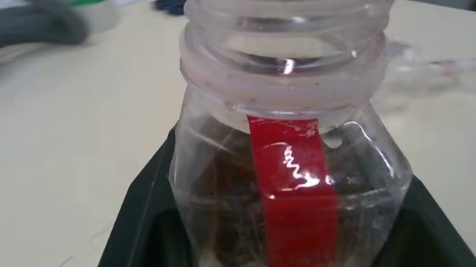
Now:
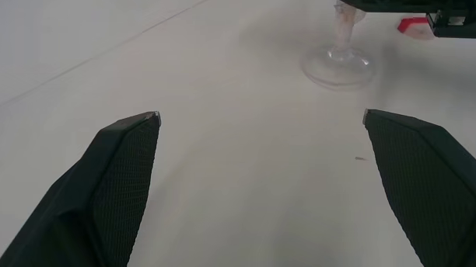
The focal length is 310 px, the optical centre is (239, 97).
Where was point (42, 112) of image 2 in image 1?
hidden
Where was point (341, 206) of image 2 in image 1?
out of view
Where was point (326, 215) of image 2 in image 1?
out of view
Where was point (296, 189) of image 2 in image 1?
out of view
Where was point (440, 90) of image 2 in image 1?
out of view
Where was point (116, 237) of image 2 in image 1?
on the gripper
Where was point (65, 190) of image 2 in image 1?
on the gripper
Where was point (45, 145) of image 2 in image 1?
hidden
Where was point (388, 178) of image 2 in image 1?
on the gripper
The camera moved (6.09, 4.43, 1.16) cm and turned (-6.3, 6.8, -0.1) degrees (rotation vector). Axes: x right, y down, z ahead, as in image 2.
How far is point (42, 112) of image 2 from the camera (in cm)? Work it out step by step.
Same point in image 1: hidden, so can't triangulate
Depth by eye ~ 20.6 cm
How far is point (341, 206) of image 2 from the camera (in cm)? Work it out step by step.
Same point in image 1: out of view, so can't triangulate
Depth by eye ~ 16.6 cm
